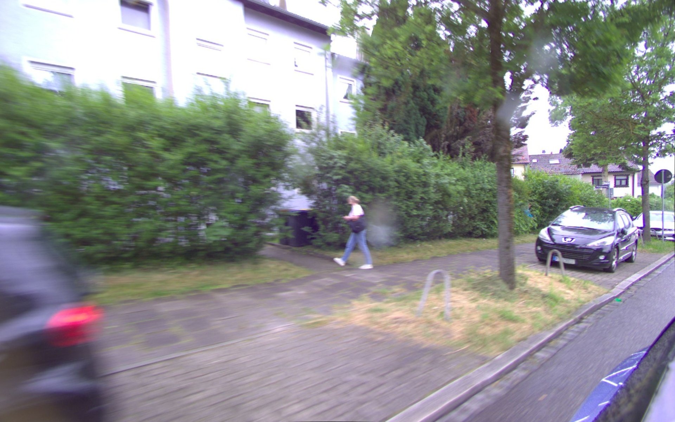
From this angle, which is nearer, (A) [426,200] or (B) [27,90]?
(B) [27,90]

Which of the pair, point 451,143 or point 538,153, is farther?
point 538,153

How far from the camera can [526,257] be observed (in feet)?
31.8

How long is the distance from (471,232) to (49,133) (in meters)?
14.1

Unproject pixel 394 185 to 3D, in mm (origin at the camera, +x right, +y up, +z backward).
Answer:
(1748, 604, -9980)

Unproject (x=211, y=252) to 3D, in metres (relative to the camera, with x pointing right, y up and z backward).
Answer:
(-2.56, -0.92, -7.33)

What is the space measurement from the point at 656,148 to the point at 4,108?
21.5 m

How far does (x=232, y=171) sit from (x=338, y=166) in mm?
2969

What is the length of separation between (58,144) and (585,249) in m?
10.8

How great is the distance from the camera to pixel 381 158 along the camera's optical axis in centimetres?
957

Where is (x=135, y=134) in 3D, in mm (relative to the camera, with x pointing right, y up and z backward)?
(-3256, 1151, -5747)

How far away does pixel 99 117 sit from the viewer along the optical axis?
5.77m

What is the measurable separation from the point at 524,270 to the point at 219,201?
21.1 ft

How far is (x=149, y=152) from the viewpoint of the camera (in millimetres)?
6079

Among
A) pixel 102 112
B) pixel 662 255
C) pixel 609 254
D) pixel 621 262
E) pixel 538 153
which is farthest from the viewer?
pixel 538 153

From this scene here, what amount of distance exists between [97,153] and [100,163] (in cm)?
36

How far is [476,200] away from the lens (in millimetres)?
12841

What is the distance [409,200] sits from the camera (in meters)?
10.4

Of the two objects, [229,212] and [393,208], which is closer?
[229,212]

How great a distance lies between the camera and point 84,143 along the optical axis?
5.80 m

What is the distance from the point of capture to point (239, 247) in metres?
7.27

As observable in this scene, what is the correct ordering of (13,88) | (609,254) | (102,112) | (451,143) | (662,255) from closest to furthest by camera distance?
(13,88) → (102,112) → (609,254) → (662,255) → (451,143)

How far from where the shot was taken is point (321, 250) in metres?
9.64
